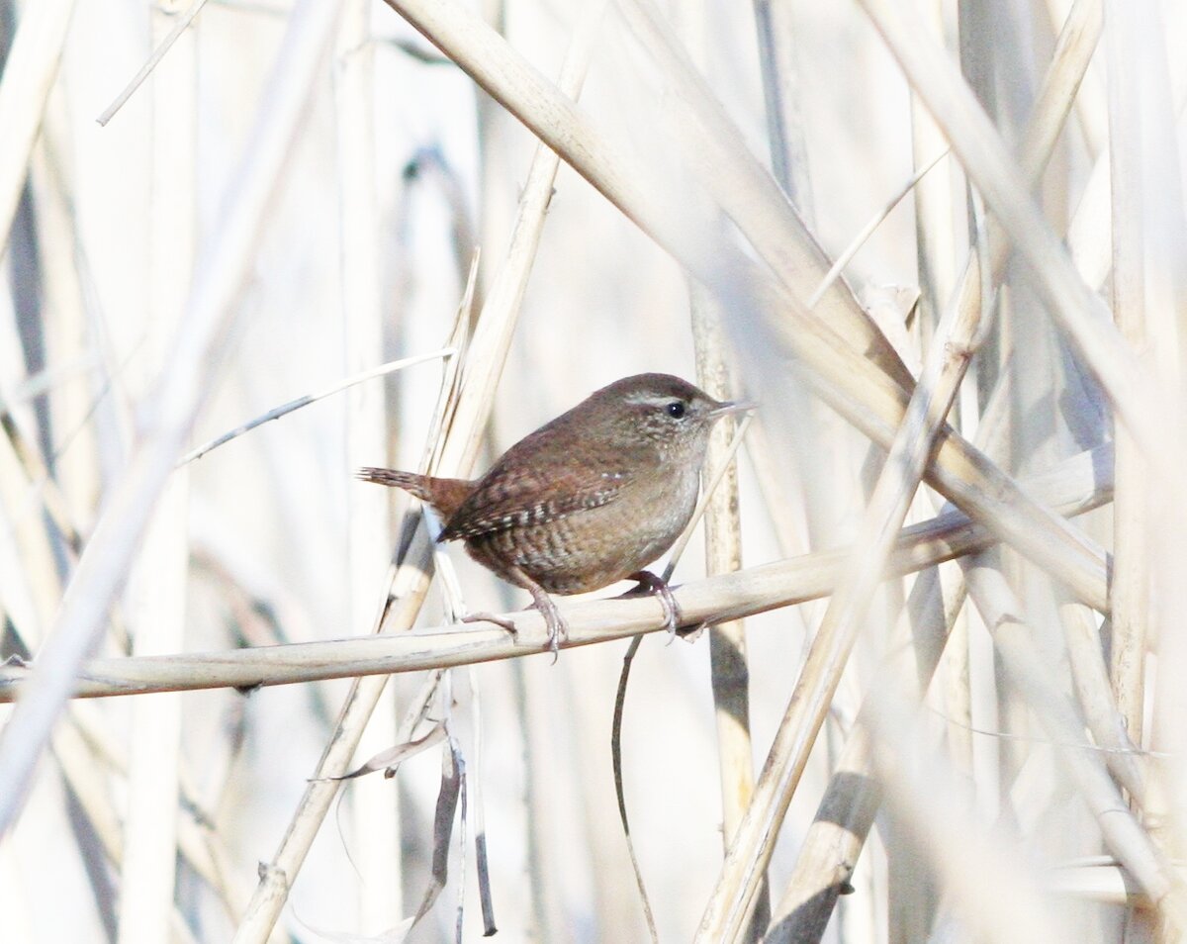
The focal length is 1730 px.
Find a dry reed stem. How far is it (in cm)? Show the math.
Location: (441, 464)
Endpoints: (263, 934), (592, 16)
Size in the image = sqrt((592 - 263)^2 + (934 - 16)^2) = 975 px
Actual size ≈ 21.3 cm
Depth = focal length * actual size / size in the image = 1730 * 21.3 / 975 = 37.8 cm
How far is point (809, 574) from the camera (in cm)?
33.7
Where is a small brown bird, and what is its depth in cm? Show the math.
Location: (583, 492)
Endpoints: (440, 538), (750, 406)
Size in the image = sqrt((750 - 440)^2 + (538 - 406)^2) = 337 px
Actual size ≈ 8.9 cm
Depth = focal length * actual size / size in the image = 1730 * 8.9 / 337 = 45.7 cm
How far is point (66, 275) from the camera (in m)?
0.489
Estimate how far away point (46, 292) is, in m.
0.492
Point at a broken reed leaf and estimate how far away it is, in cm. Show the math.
Location: (396, 755)
Endpoints: (317, 778), (444, 732)
Size in the image = sqrt((444 - 317)^2 + (778 - 732)^2) = 135 px
Actual size ≈ 2.8 cm
Depth = focal length * actual size / size in the image = 1730 * 2.8 / 135 = 35.9 cm
